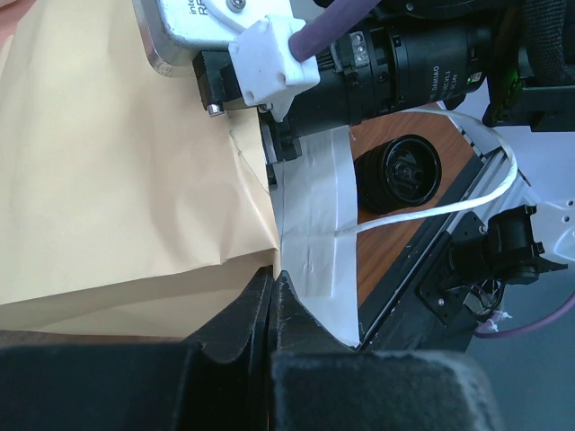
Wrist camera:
Compute the depth difference, point (559, 296) minus point (49, 203). Give it in cm. Round it. Use a full sentence.

Taking point (49, 203) as the reference, point (559, 296) is farther away by 42 centimetres.

From where this photo was taken, how far away is point (102, 384) (cm)? Round it. Use a full sentence.

The depth of point (102, 384) is 3 centimetres.

Need depth of point (37, 285) from the camera. Give it in cm. Round it. Use a full sentence.

Looking through the camera, point (37, 285) is about 19 centimetres away.

Please report the distance between the lens and point (110, 67). Give it in cm. Round it. Use a full sentence.

The camera is separated from point (110, 67) by 22 centimetres.

Give me the depth of point (331, 58). Give it in cm. Round it. Use a full sentence.

Point (331, 58) is at a depth of 17 centimetres.

the camera and point (90, 86) more than 49 centimetres apart? (Y/N)

N

